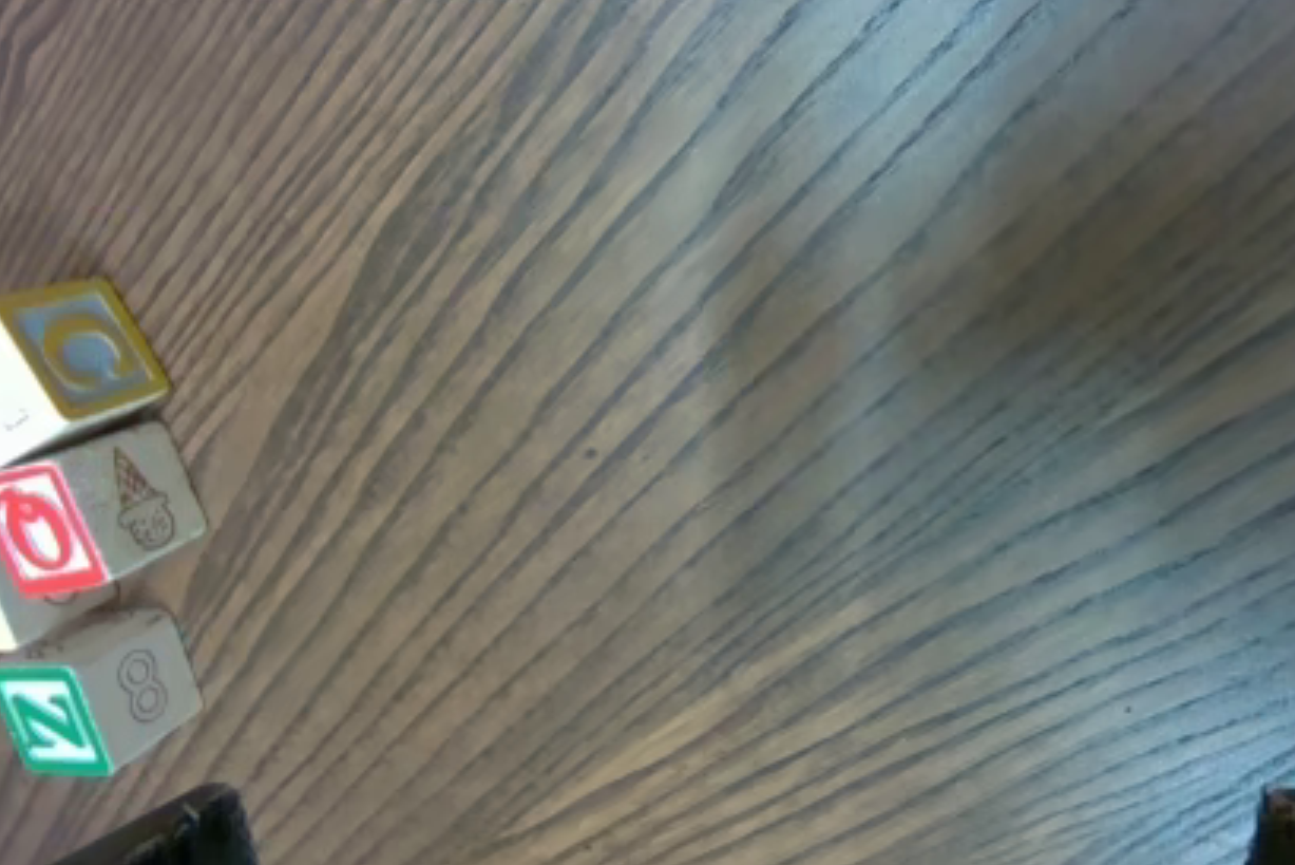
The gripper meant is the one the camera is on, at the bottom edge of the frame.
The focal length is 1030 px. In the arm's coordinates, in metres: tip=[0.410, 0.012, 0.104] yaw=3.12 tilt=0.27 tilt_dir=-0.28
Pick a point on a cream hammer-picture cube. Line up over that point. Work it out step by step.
Cream hammer-picture cube: at (39, 365)
Where the gripper would land: (899, 455)
Offset right in the picture ≈ -0.176 m
Offset up in the picture ≈ 0.010 m
Picture right, in the arm's axes = (cos(yaw), sin(yaw)) = (cos(3.12), sin(3.12)) = (-1.000, 0.022)
Picture up, in the arm's axes = (-sin(yaw), cos(yaw)) = (-0.022, -1.000)
Move = offset right × picture right + offset up × picture up = -0.176 × (-1.000, 0.022) + 0.010 × (-0.022, -1.000) = (0.176, -0.014) m
Target = tip + move = (0.410, 0.012) + (0.176, -0.014) = (0.586, -0.002) m
Distance to move = √(0.176² + (-0.014)²) = 0.177 m
Already lined up (within 0.02 m)? 0.177 ≥ 0.02, so no
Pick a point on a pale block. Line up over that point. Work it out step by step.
Pale block: at (96, 692)
Where the gripper would land: (899, 455)
Offset right in the picture ≈ -0.188 m
Offset up in the picture ≈ -0.074 m
Picture right, in the arm's axes = (cos(yaw), sin(yaw)) = (cos(3.12), sin(3.12)) = (-1.000, 0.022)
Picture up, in the arm's axes = (-sin(yaw), cos(yaw)) = (-0.022, -1.000)
Move = offset right × picture right + offset up × picture up = -0.188 × (-1.000, 0.022) + (-0.074) × (-0.022, -1.000) = (0.190, 0.070) m
Target = tip + move = (0.410, 0.012) + (0.190, 0.070) = (0.600, 0.082) m
Distance to move = √(0.190² + 0.070²) = 0.202 m
Already lined up (within 0.02 m)? 0.202 ≥ 0.02, so no
